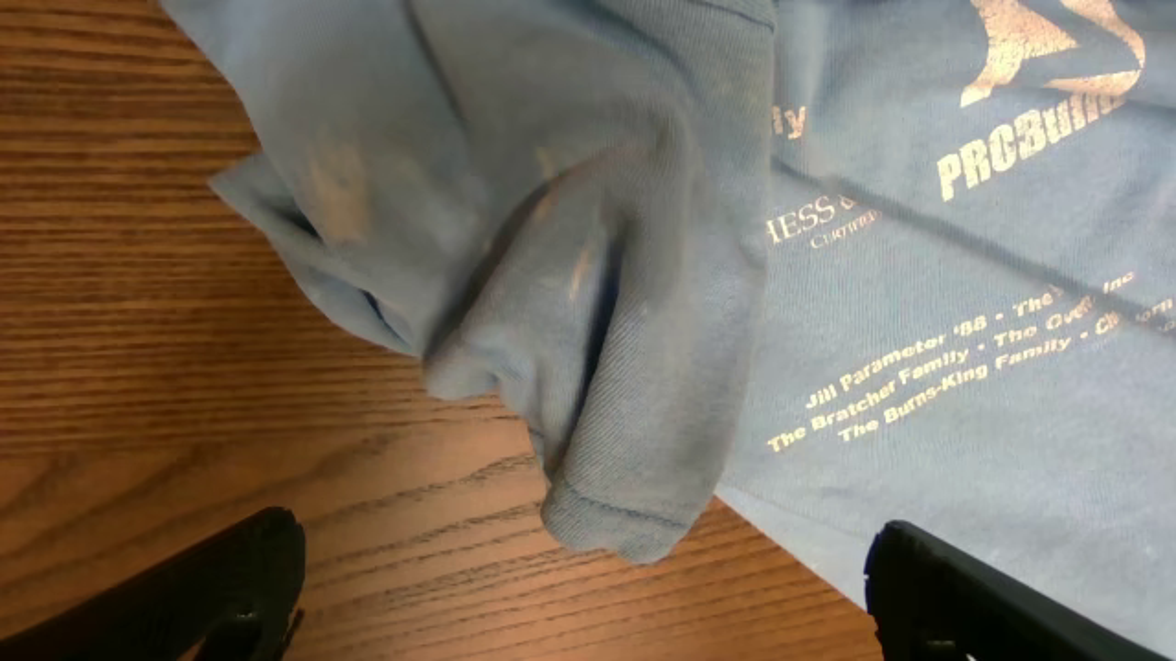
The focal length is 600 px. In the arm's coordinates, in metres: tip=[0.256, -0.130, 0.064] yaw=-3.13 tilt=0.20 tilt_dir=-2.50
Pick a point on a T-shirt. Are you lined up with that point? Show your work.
T-shirt: at (768, 228)
Where the gripper would land: (558, 430)
Error right in the image ~ 0.056 m
Error up in the image ~ 0.038 m
Image right, in the arm's axes = (cos(yaw), sin(yaw)) = (cos(-3.13), sin(-3.13)) = (-1.000, -0.012)
Image up, in the arm's axes = (-sin(yaw), cos(yaw)) = (0.012, -1.000)
Move = error right * image right + error up * image up = 0.056 * (-1.000, -0.012) + 0.038 * (0.012, -1.000) = (-0.056, -0.039) m
New position = tip + move = (0.256, -0.130) + (-0.056, -0.039) = (0.200, -0.169) m
Distance to move = sqrt((-0.056)**2 + (-0.039)**2) = 0.068 m
Lined up (within 0.02 m)? 0.068 >= 0.02, so no
